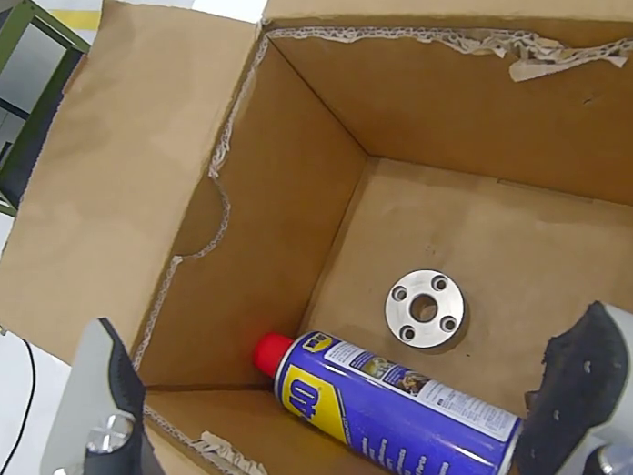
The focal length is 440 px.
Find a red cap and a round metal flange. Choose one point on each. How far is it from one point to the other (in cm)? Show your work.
Red cap: at (271, 353), depth: about 33.2 cm
Round metal flange: at (426, 311), depth: about 32.1 cm
Offset in the image plane: about 12.0 cm
Depth offset = 33.2 - 32.1 = 1.1 cm
Distance = sqrt(offset in the image plane^2 + depth offset^2) = sqrt(12.0^2 + 1.1^2) = 12.1 cm
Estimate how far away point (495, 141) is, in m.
0.266
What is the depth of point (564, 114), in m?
0.210
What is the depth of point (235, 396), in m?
0.328
